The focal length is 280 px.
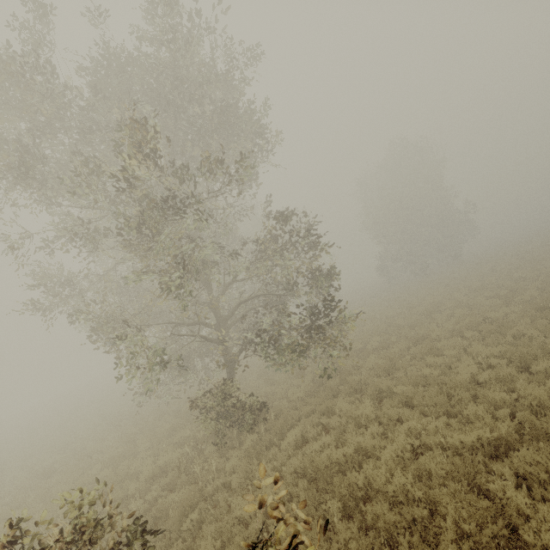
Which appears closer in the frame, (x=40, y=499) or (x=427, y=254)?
(x=40, y=499)

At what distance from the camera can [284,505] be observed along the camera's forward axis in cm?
301

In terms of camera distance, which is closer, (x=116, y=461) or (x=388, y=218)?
(x=116, y=461)

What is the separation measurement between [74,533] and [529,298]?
720 inches

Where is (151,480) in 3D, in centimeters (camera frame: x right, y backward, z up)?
(-417, -930, -696)

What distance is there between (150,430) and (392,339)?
13828 mm

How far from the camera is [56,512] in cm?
945

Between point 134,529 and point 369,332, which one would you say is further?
point 369,332

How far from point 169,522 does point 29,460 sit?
16.3m

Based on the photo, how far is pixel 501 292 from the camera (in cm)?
1548

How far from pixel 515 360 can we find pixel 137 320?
1459 cm

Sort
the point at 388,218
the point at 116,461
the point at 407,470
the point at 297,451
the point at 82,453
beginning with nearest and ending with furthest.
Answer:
the point at 407,470, the point at 297,451, the point at 116,461, the point at 82,453, the point at 388,218

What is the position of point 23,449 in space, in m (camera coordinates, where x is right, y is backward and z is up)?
(-18.62, -20.38, -12.96)

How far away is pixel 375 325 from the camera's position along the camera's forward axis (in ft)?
63.0

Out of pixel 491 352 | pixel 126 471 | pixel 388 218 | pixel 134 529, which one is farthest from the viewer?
pixel 388 218

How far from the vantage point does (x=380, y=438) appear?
727 centimetres

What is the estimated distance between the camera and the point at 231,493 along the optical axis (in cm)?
765

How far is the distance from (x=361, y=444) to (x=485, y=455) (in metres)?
2.67

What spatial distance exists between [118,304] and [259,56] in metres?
13.2

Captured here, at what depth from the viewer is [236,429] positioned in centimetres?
1068

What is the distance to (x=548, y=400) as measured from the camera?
20.4 ft

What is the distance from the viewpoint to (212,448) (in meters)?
9.94
